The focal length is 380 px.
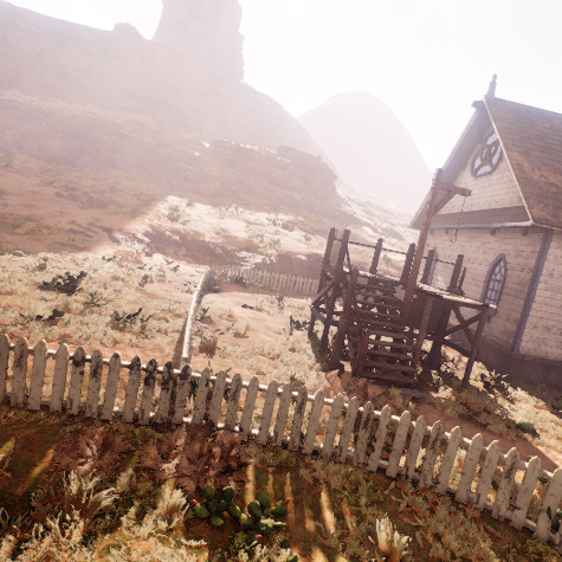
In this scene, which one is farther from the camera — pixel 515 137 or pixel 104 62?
pixel 104 62

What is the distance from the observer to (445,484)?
5.22m

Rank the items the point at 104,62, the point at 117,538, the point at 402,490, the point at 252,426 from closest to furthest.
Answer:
the point at 117,538 < the point at 402,490 < the point at 252,426 < the point at 104,62

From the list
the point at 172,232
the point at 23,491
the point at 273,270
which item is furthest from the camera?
the point at 172,232

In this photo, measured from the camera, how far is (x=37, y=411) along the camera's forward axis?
5.71 m

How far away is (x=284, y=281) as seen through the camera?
20647mm

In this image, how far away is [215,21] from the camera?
7679 centimetres

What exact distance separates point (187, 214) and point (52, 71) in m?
41.8

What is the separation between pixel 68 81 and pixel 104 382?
205 ft

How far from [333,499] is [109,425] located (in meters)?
3.29

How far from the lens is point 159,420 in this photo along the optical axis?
5.68m

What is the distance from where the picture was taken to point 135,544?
366 centimetres

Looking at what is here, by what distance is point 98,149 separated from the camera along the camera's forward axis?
136 feet

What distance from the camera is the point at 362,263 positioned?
2637cm

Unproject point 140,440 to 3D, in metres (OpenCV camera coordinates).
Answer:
(-1.93, 2.21, 5.33)

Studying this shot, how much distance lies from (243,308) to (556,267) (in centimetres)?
1063

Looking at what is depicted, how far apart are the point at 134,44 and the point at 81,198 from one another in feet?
159

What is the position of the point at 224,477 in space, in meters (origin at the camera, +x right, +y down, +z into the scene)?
(-0.67, 2.35, 4.54)

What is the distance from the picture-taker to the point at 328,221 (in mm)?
39775

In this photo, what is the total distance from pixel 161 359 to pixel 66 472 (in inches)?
144

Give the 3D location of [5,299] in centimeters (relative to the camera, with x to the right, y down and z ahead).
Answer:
(-702, 49, 1011)

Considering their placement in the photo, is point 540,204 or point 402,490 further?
point 540,204

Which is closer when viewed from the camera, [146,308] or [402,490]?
[402,490]
